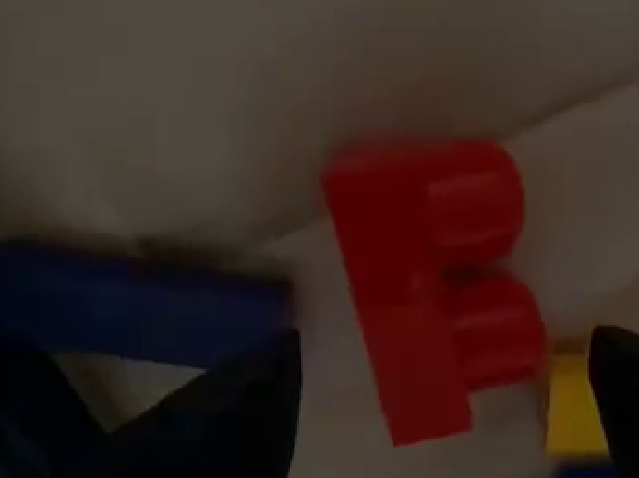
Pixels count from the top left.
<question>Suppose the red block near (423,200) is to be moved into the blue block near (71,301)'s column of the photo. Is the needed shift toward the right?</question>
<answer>No.</answer>
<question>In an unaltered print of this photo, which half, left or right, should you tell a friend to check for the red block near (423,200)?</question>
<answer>Right.</answer>
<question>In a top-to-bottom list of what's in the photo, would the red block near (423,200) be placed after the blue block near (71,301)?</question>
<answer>No.</answer>
